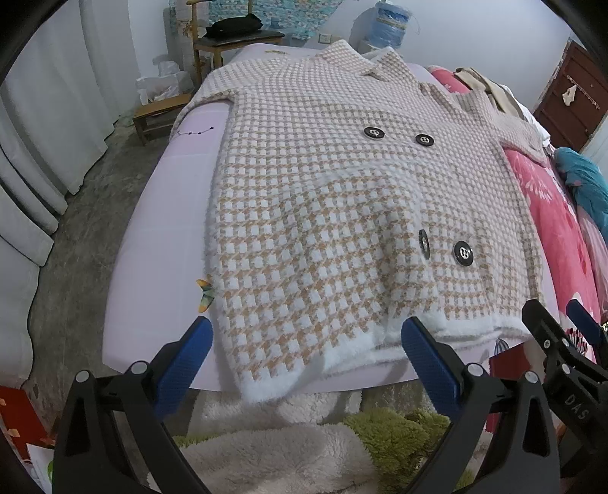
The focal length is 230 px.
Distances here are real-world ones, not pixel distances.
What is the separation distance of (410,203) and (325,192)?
8.1 cm

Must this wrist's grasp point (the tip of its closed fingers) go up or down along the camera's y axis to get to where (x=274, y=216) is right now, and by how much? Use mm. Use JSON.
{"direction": "up", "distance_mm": 68}

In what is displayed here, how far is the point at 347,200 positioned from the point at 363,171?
1.64 inches

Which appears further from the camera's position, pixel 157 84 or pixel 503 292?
pixel 157 84

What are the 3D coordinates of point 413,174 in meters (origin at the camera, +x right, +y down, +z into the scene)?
(0.119, -0.090, 0.225)

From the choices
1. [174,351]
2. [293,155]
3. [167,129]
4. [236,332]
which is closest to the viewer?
[174,351]

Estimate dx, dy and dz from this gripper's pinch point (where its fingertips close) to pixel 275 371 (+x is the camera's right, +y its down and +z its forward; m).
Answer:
(-0.021, 0.049, 0.024)

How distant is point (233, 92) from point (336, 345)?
342 mm

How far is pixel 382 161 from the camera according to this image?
0.23 meters

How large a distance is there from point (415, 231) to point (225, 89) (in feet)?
1.09

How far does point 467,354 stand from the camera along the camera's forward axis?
183 mm

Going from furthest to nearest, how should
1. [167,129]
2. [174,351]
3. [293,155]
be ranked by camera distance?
[167,129] → [293,155] → [174,351]

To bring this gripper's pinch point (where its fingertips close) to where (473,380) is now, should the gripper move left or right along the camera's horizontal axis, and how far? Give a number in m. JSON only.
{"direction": "right", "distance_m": 0.055}

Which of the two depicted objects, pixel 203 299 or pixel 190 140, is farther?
pixel 190 140

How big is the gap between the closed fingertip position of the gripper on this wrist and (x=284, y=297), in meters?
0.05

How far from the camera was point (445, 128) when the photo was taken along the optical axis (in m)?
0.29

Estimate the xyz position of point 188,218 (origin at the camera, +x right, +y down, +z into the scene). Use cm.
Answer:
(-11.1, -3.6, 20.2)

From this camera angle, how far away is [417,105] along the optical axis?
1.088 feet

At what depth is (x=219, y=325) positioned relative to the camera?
16.2cm

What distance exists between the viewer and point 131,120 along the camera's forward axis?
0.95 meters

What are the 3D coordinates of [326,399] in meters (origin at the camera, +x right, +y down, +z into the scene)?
(0.019, 0.125, 0.178)

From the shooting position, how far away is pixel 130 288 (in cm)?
16.9

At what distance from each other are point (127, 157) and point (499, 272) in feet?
4.41

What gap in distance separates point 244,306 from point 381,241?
0.13 m

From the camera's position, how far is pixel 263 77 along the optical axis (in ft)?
0.99

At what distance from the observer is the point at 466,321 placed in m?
0.17

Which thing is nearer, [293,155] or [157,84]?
[293,155]
